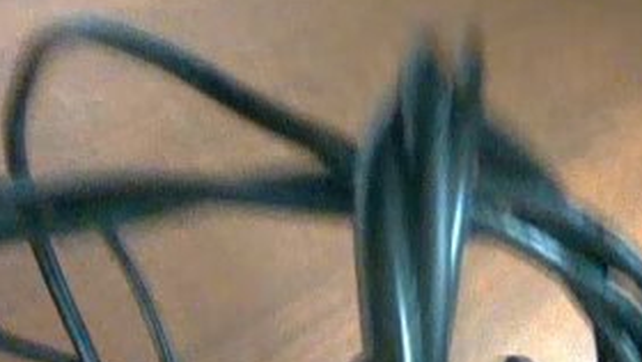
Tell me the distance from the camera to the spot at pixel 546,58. about 604 millimeters
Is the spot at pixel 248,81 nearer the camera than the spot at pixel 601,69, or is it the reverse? the spot at pixel 248,81
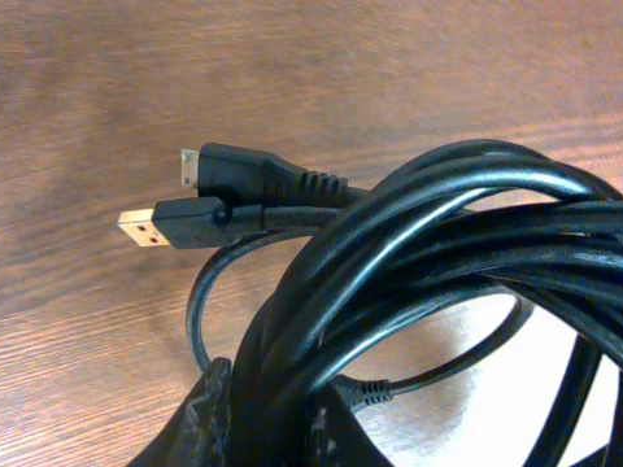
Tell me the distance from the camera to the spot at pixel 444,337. about 260 millimeters
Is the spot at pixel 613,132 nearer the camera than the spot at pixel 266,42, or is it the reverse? the spot at pixel 266,42
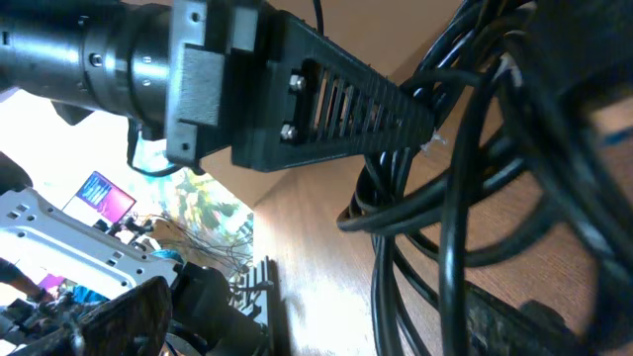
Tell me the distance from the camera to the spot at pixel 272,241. about 680 millimeters
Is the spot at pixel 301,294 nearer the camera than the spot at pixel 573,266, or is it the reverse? the spot at pixel 573,266
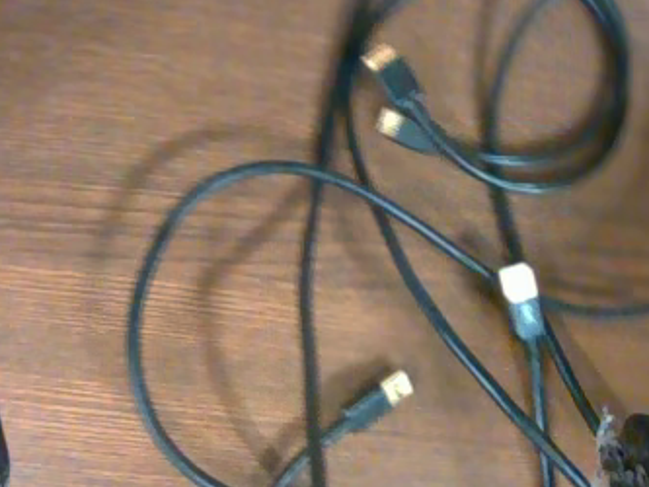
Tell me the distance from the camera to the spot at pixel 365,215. about 294 millimeters
